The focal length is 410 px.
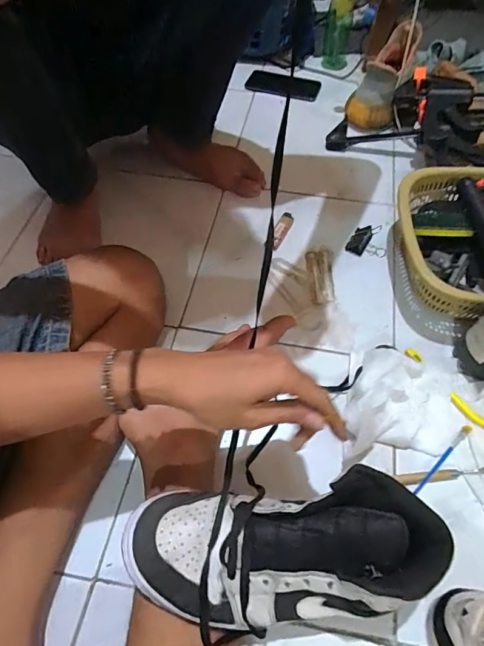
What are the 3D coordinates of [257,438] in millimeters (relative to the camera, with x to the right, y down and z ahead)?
(20, 142, 509)

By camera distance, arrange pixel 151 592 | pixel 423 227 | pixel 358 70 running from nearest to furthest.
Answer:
pixel 151 592 < pixel 423 227 < pixel 358 70

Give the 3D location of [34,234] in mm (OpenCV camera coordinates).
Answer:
(-318, -137, 639)

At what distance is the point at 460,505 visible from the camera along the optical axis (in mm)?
450

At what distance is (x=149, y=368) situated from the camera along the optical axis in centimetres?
31.0

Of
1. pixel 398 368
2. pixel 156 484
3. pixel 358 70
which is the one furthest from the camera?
pixel 358 70

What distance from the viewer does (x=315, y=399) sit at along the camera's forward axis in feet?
1.047

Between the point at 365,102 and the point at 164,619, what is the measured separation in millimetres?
818

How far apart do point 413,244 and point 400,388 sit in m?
0.209

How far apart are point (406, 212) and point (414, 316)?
0.148 meters

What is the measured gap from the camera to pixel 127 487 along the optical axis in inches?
18.64

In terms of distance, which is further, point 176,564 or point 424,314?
point 424,314

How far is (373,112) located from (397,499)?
688 mm

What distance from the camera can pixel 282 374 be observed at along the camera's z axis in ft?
1.000

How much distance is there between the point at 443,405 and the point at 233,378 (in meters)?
0.325

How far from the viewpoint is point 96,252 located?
488mm

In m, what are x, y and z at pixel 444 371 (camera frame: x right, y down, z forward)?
(0.258, 0.061, 0.510)

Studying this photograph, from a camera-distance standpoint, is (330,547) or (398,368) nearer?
(330,547)

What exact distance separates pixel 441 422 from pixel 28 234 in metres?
0.651

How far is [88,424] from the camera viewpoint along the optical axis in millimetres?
435

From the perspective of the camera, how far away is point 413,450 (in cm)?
47.7

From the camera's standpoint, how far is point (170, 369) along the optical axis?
31.2 centimetres

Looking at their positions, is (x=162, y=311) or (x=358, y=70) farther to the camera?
(x=358, y=70)
